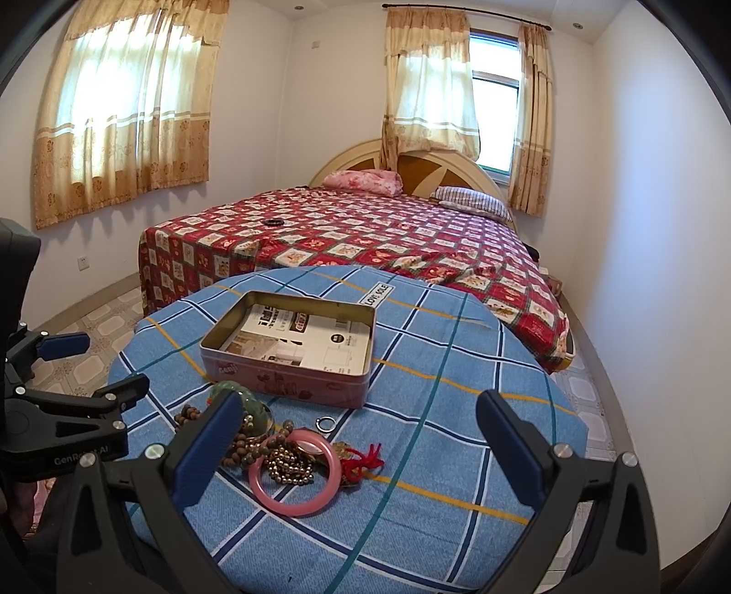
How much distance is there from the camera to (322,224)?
1.03 meters

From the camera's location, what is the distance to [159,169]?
1417 millimetres

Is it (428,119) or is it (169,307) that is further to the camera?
(428,119)

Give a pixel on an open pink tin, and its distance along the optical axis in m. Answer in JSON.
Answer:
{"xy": [292, 389], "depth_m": 0.289}

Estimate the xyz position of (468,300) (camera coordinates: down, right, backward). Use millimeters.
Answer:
(-21, 214, -509)

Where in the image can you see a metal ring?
(325,423)

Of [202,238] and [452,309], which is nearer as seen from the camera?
[452,309]

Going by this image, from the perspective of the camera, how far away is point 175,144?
4.830 ft

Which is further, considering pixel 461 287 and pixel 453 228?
pixel 453 228

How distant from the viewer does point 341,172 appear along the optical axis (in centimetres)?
208.4

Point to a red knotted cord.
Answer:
(362, 462)

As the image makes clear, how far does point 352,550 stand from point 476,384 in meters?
0.25

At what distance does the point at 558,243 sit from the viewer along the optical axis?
1.92 m

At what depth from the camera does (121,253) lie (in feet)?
4.78

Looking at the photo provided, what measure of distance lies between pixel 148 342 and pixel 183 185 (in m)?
2.06

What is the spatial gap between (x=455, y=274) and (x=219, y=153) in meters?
2.35

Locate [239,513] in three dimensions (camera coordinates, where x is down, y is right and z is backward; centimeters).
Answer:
(15.8, -9.2, -16.3)

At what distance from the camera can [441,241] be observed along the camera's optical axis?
0.99 meters

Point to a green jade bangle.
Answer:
(256, 411)

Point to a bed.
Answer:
(365, 228)

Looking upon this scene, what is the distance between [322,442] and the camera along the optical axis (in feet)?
0.71

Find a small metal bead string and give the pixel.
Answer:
(288, 463)

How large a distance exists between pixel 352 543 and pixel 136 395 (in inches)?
7.24
